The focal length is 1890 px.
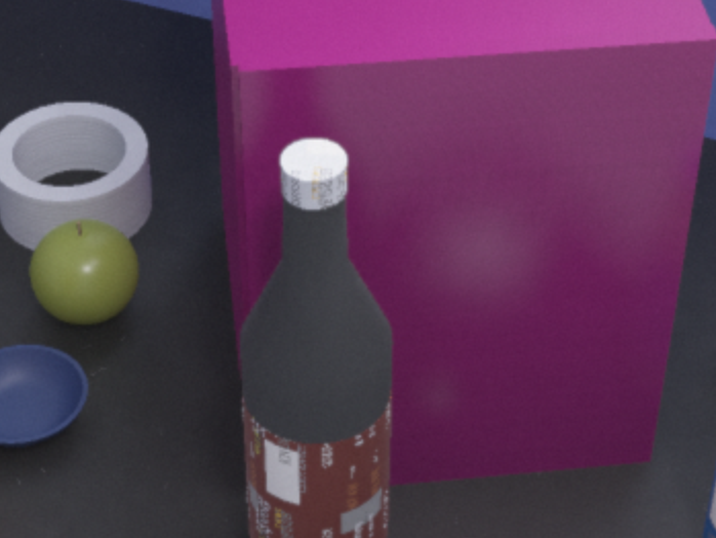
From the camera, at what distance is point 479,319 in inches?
40.61

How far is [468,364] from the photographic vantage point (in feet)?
3.460

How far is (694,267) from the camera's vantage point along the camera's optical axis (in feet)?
4.120

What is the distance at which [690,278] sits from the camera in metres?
1.249

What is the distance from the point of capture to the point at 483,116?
93.5cm

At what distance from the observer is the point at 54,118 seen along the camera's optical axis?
1293 mm

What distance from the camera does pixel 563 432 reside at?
1103 mm

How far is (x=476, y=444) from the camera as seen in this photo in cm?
110.1

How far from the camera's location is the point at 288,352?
0.911 meters

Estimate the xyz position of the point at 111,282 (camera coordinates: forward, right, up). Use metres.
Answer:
(1.178, -0.153, -0.008)
